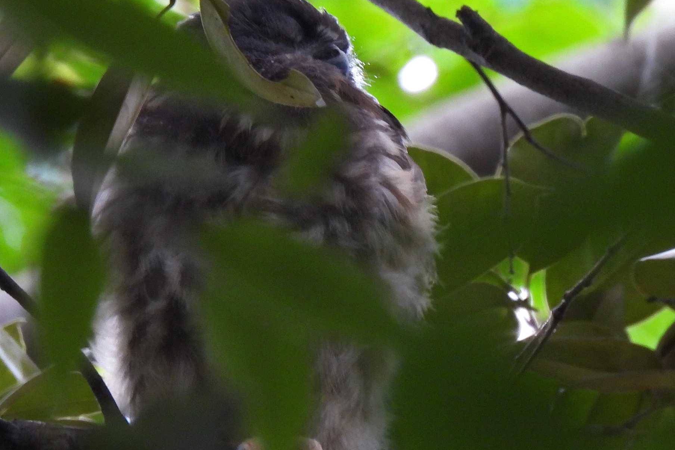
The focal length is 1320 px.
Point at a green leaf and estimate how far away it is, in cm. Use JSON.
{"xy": [105, 28], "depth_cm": 42.0}
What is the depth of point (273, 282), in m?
0.44
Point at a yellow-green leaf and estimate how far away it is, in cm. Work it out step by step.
Position in the image: (105, 129)
Opposite edges: (75, 201), (129, 71)
Size in the image = √((129 - 75)² + (201 - 71)²) = 141 px
True size ≈ 5.5 cm
Distance = focal length × true size / size in the image = 1320 × 5.5 / 141 = 51.5 cm
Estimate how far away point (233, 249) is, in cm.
45.2
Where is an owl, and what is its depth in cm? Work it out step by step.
Position in the image: (243, 185)
Opposite edges: (243, 449), (301, 2)
Size in the image = √((301 - 243)² + (449 - 2)²) = 451 px
True size ≈ 25.7 cm
Distance = focal length × true size / size in the image = 1320 × 25.7 / 451 = 75.2 cm
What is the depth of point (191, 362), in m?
0.74
